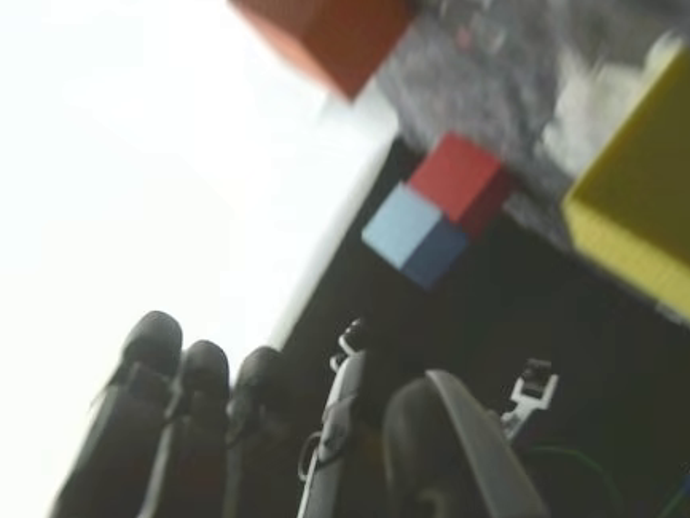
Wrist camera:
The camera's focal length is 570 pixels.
how far away is the spot at [684, 196] from the camera in this shot
Measure in m. No need to be exact. Digits only. 0.14
how far between the spot at [541, 2] and the spot at [474, 166]
Measure in m. No need to be exact. Digits only. 0.26
If you measured straight from the spot at [313, 27] to the spot at [627, 155] with a ruler, what would you get in m? No need to be exact. Digits only. 0.16
Farther one, the spot at [332, 26] or the spot at [644, 145]? spot at [332, 26]
does the spot at [541, 2] sit further than 0.4 m away from the lens no
Distance of the spot at [313, 27] from the lens in m? No need to be exact. Digits only. 0.26
Is the spot at [474, 166] more than 0.9 m from where the picture was taken? no
